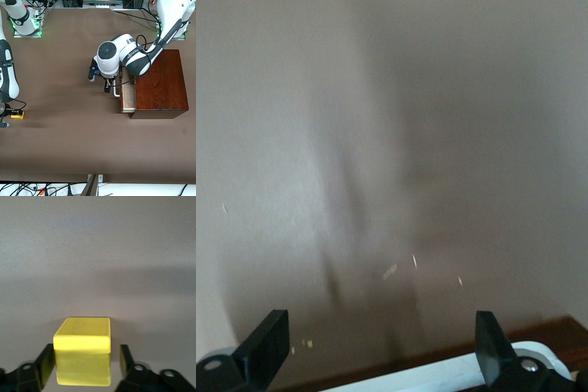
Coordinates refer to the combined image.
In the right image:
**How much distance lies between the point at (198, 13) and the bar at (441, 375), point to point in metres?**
About 0.309 m

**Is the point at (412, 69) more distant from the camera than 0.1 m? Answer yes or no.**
Yes

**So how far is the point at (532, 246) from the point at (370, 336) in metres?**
About 0.172 m

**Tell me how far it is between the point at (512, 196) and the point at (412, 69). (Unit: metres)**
About 0.139 m

